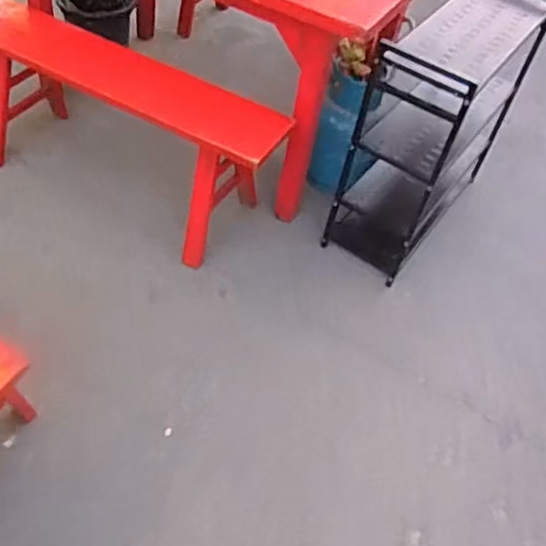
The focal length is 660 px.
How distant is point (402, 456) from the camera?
151.3cm

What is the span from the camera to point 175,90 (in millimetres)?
1657

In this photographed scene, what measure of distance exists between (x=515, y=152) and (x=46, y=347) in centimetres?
165.2

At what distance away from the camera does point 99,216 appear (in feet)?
5.999

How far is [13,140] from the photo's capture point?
196.7 centimetres

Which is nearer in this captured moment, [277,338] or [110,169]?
[277,338]

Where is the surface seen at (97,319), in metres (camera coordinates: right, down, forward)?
(-0.440, 0.115, 1.644)

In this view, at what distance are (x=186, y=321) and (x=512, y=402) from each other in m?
0.803

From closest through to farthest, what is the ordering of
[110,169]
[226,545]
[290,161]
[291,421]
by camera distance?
[226,545], [291,421], [290,161], [110,169]

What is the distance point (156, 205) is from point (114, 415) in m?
0.618

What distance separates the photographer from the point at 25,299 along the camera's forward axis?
1.648 m

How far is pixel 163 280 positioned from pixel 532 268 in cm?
101.7

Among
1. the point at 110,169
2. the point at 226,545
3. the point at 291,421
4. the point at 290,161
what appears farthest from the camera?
the point at 110,169

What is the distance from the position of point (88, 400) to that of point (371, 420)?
0.645 metres

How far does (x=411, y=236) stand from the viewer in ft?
5.525

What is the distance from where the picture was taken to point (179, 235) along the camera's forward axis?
179.0 centimetres

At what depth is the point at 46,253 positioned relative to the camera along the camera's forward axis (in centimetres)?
173.9

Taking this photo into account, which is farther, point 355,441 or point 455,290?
point 455,290

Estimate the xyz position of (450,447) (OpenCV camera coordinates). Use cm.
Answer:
(39.8, 39.1, 155.1)

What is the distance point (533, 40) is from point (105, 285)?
4.160ft

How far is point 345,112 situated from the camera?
184.3cm

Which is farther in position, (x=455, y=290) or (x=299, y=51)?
(x=455, y=290)

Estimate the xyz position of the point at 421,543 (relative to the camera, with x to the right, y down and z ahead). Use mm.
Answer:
(297, 545, 1402)
